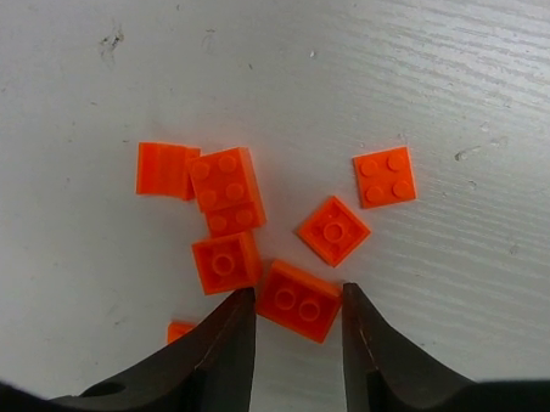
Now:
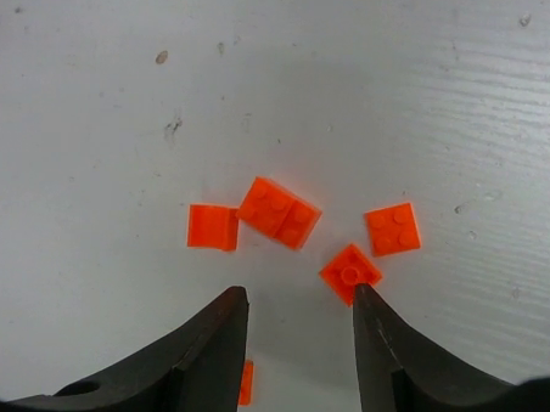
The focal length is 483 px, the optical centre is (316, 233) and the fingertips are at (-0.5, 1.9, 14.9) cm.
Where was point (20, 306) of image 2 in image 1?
out of view
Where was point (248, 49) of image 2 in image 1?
out of view
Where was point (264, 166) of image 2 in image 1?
[232, 97]
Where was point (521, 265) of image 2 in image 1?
[522, 220]
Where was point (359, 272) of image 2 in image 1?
[344, 228]
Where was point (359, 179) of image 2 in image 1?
[348, 117]
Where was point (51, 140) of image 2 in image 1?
out of view
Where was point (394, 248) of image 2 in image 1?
[387, 199]
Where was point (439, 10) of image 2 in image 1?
out of view
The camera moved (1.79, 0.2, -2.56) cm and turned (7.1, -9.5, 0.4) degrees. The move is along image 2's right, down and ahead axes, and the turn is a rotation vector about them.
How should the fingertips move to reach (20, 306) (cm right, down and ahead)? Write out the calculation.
Match in image 1: out of view, so can't triangulate
Depth ~ 20.5 cm
Right of the camera ~ -12.8 cm
Down from the camera ~ 3.2 cm
From the fingertips = (right, down, depth) - fingertips = (-12.8, 3.2, 20.5) - (-0.5, 1.9, 14.9) = (-12.3, 1.3, 5.6) cm
Between the fingers? no
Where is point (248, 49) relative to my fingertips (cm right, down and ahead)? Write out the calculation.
Match in image 1: out of view, so can't triangulate
Depth ~ 17.4 cm
Right of the camera = (x - centre x) * depth / focal length = (248 - 316) * 17.4 / 483 = -2.4 cm
Down from the camera = (y - centre y) * depth / focal length = (49 - 233) * 17.4 / 483 = -6.6 cm
From the fingertips = (right, down, depth) - fingertips = (-2.4, -6.6, 17.4) - (-0.5, 1.9, 14.9) = (-1.9, -8.5, 2.5) cm
Between the fingers? no
